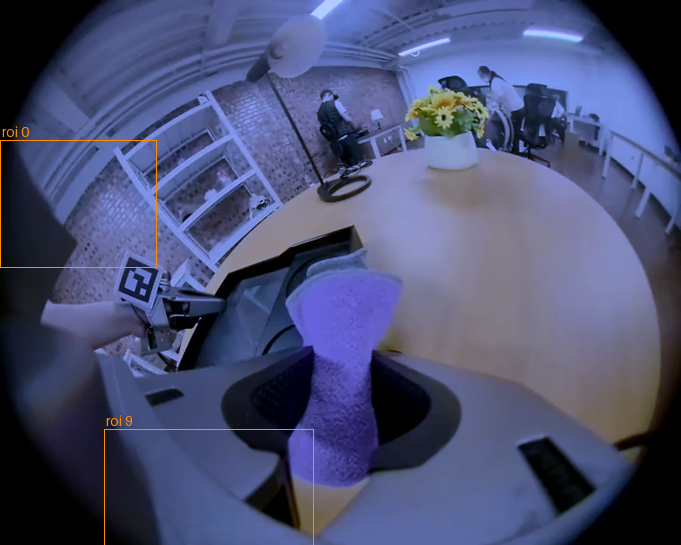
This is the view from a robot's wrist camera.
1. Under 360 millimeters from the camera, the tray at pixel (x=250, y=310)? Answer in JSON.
{"result": true}
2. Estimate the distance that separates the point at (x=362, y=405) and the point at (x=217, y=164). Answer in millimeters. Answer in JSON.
{"result_mm": 2490}
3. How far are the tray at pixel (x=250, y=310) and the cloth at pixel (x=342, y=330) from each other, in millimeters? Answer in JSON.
{"result_mm": 209}
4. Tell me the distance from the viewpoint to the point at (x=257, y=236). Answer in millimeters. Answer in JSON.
{"result_mm": 514}
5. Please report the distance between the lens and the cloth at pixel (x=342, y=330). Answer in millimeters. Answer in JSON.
{"result_mm": 87}
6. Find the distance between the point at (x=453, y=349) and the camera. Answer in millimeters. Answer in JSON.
{"result_mm": 103}
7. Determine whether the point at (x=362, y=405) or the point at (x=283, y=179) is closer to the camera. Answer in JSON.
{"result": "point at (x=362, y=405)"}
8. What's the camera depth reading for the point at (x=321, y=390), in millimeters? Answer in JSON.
{"result_mm": 83}
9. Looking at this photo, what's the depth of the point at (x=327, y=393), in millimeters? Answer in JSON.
{"result_mm": 82}
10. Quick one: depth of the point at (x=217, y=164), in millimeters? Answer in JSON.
{"result_mm": 1474}
